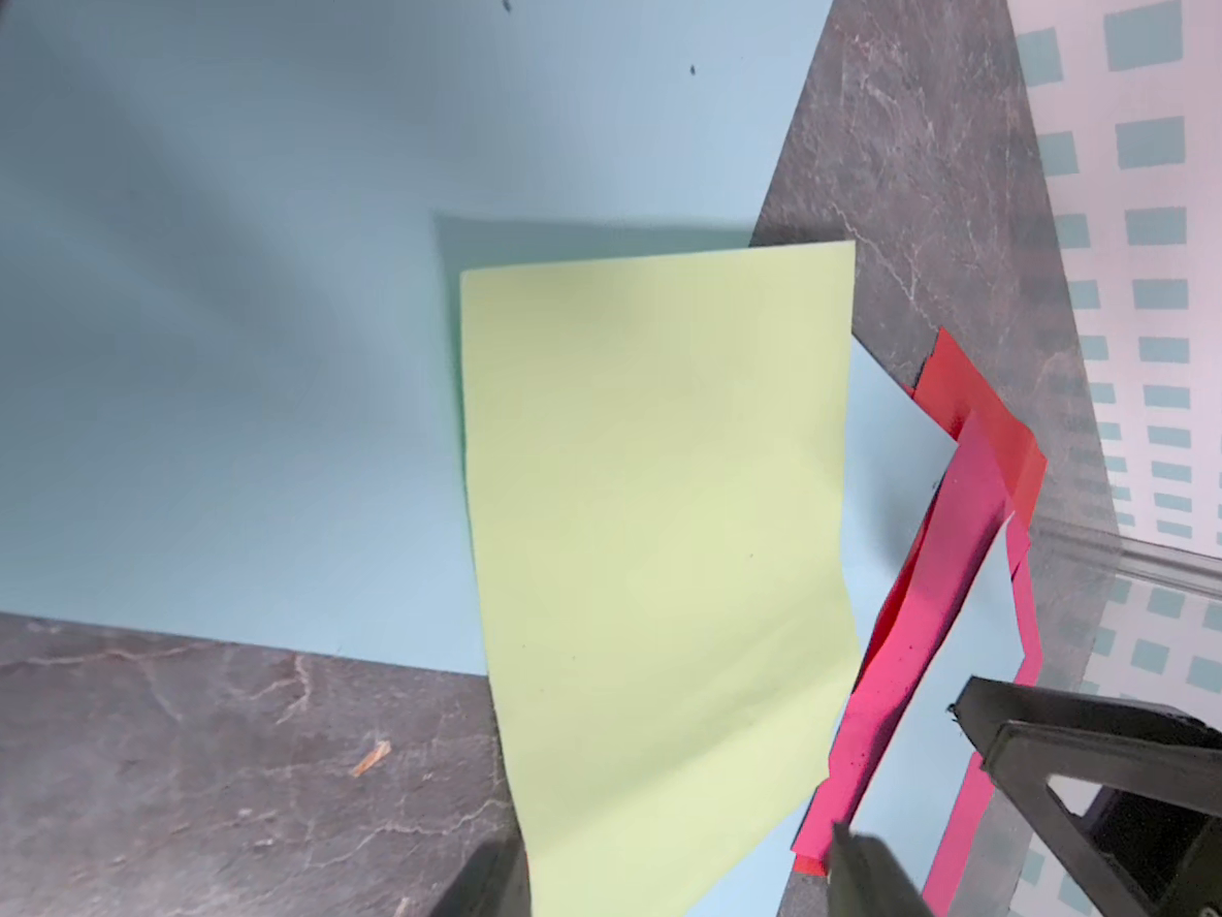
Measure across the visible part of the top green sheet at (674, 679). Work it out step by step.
Physical size ≈ 20.3 cm
Endpoints: (655, 257), (685, 910)
Size in pixels = √((685 − 655)² + (910 − 257)²) = 654 px
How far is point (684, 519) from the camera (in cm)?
20.2
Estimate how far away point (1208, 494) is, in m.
0.62
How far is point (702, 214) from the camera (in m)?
0.18
